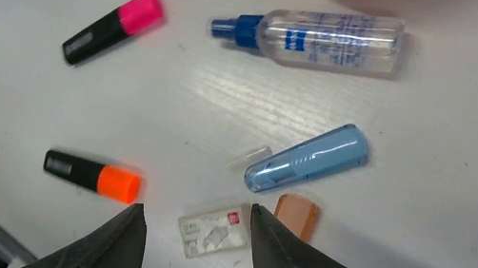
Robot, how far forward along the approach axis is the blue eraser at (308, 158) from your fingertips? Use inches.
3.3 in in the pointing direction.

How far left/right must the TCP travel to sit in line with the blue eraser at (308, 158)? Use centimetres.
Around 7.0 cm right.

